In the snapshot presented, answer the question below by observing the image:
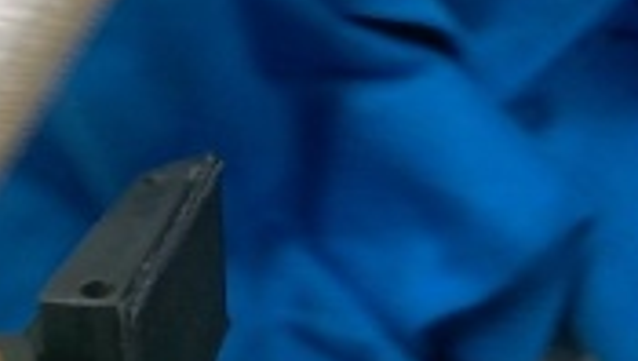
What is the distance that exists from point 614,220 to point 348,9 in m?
0.075

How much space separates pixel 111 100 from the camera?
0.168m

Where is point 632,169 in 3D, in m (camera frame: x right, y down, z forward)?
(0.069, -0.002, 0.170)

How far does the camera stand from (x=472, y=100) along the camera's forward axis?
6.71 inches

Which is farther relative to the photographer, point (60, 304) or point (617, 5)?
point (617, 5)

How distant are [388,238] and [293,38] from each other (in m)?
0.050

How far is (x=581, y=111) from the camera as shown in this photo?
17.9 cm

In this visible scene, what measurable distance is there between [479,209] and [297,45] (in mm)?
56

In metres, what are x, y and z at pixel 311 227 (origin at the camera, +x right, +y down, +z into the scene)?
(-0.001, 0.010, 0.171)

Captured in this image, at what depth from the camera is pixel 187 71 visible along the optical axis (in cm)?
17.1

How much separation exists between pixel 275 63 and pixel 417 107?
0.109ft

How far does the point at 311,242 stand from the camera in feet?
0.555

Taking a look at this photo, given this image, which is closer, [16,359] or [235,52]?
[16,359]

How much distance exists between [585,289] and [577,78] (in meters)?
0.055

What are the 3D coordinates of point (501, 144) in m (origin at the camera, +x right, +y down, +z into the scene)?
(0.038, -0.008, 0.163)

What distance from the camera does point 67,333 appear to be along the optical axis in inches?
2.80

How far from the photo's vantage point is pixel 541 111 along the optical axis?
17.9cm

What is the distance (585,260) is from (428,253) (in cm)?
3.1

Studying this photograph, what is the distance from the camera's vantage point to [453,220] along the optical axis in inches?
6.15

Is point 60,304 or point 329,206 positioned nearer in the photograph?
point 60,304

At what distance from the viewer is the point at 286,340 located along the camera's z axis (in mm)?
149
